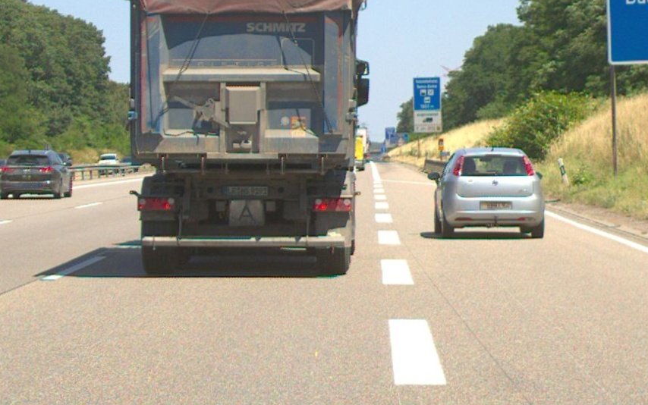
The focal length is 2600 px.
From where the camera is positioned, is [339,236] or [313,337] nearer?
[313,337]

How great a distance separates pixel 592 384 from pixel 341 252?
11.7 meters

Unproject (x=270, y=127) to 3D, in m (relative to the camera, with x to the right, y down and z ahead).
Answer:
(-0.58, -0.81, 28.09)

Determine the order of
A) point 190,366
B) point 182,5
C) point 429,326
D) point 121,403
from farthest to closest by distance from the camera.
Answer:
point 182,5 → point 429,326 → point 190,366 → point 121,403

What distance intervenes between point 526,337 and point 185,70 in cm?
839

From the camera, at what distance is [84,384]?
16.5 m

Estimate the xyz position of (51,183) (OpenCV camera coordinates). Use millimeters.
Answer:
(-7742, -516, 73786)

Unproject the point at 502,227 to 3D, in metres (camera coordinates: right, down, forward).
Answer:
(2.80, 0.38, 40.74)

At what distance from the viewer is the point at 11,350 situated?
19407 millimetres

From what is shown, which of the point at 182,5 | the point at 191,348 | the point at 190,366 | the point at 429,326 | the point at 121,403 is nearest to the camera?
the point at 121,403

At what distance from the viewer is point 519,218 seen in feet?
133

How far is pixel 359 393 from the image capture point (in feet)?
52.8

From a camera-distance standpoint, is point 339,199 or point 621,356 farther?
point 339,199

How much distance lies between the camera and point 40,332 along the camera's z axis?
69.9 ft

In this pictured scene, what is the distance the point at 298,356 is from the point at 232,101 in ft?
31.2

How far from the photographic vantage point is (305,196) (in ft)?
94.9

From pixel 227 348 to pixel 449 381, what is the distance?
3024 mm

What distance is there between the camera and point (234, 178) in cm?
2887

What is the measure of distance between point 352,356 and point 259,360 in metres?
0.69

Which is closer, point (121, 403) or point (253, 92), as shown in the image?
point (121, 403)

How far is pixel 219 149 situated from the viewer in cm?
2808

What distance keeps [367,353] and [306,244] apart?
9.14 metres

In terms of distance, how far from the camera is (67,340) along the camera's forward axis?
2033 centimetres
